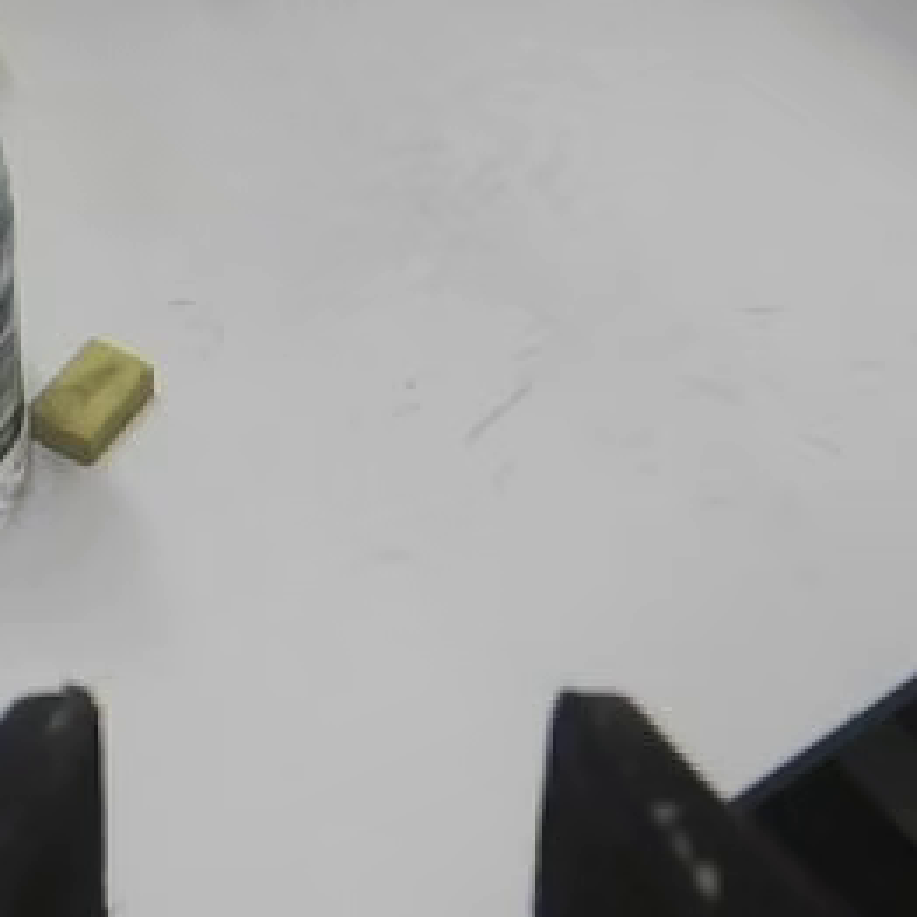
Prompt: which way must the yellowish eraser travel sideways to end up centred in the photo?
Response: right

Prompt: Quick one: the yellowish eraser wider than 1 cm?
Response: yep

